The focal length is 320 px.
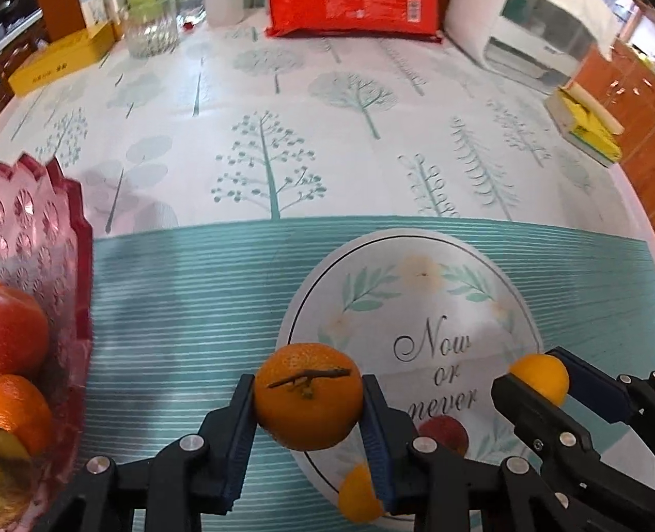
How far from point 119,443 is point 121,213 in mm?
164

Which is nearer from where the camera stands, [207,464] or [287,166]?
[207,464]

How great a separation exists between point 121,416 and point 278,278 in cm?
13.1

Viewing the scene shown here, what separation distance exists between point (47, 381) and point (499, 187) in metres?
0.399

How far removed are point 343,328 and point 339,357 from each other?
0.267 feet

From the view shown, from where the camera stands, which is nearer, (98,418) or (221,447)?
(221,447)

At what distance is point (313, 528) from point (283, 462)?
45 mm

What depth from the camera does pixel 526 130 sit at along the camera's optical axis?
13.79 inches

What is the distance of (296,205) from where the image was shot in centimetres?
22.4

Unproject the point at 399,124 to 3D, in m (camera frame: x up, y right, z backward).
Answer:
(0.141, 0.072, -0.290)

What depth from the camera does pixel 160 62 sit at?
1.020 ft

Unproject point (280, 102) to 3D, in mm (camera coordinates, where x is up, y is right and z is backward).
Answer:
(163, -42, -281)

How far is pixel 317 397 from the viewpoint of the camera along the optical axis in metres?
0.091

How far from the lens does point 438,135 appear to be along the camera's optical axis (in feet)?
0.965

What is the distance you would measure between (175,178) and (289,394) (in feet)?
0.659

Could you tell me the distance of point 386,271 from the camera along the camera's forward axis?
0.691ft

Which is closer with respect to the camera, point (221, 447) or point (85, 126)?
point (221, 447)

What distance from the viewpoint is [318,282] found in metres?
0.199

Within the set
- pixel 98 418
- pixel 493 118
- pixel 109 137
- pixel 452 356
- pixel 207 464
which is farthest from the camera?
pixel 493 118

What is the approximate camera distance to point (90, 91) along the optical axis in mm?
277

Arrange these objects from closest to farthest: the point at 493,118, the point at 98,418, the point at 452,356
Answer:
the point at 98,418 < the point at 452,356 < the point at 493,118

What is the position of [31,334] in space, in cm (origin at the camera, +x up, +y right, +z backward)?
(-3.2, -16.3, -11.5)

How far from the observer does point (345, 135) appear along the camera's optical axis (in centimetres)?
26.8
